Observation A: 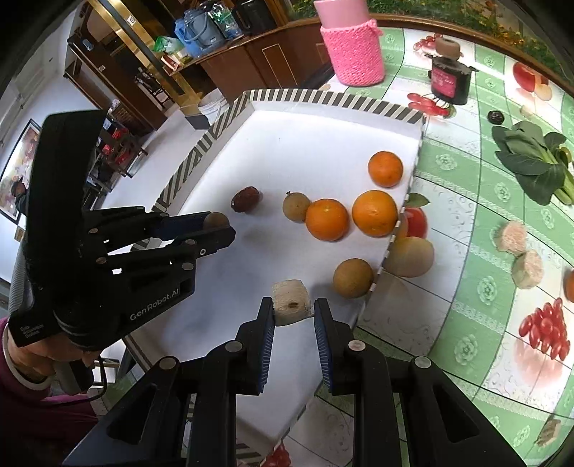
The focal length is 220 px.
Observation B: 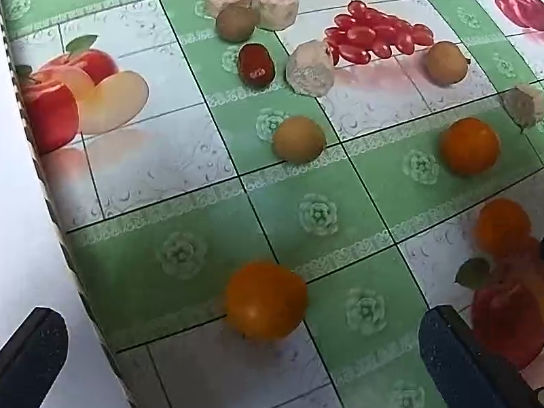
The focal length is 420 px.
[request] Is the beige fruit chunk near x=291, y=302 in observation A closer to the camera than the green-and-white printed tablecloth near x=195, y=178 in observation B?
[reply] Yes.
